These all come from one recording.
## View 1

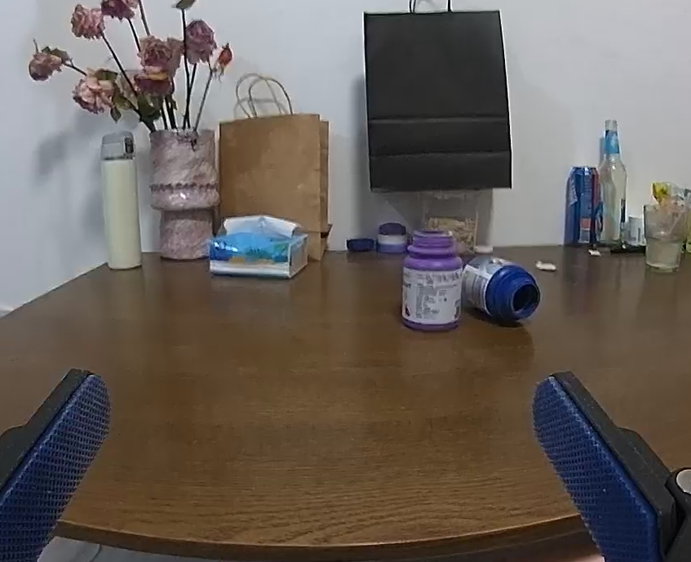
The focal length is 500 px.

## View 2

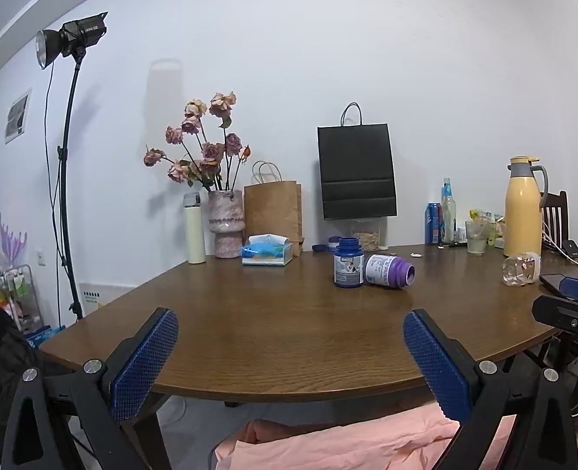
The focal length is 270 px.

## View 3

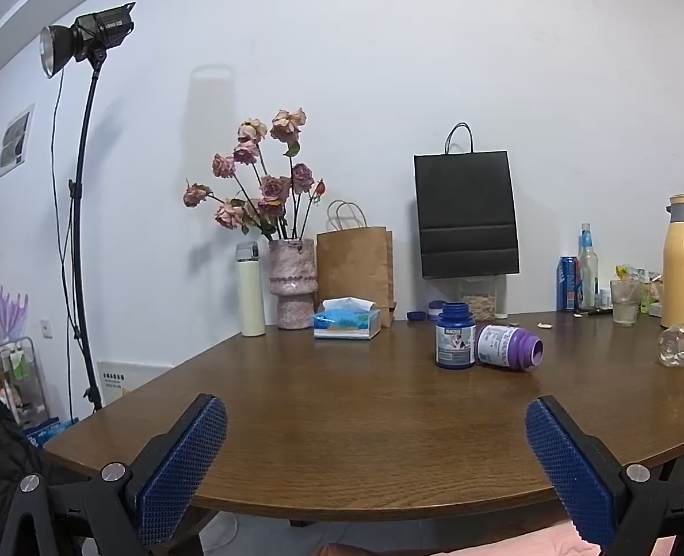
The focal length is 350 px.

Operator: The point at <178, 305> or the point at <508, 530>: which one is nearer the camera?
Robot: the point at <508, 530>
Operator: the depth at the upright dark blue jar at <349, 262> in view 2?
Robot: 20.5 inches
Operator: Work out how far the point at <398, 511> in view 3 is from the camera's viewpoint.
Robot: 8.3 inches
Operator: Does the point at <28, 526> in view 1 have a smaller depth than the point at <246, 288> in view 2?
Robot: yes
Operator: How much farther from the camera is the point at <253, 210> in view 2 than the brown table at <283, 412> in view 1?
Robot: 23.6 inches
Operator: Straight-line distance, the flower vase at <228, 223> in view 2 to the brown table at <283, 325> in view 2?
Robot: 22.8 inches
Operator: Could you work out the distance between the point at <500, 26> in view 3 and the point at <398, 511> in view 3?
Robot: 52.8 inches
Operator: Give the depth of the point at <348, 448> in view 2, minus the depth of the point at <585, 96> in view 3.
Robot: -26.0 inches
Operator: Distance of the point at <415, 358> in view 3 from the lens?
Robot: 23.1 inches
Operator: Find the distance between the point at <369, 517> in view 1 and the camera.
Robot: 9.5 inches
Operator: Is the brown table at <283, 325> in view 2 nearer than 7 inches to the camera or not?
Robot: no
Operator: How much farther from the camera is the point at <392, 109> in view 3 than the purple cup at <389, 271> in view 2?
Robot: 19.0 inches
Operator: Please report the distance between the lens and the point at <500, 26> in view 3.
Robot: 35.5 inches
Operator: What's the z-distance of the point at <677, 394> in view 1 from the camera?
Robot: 13.1 inches
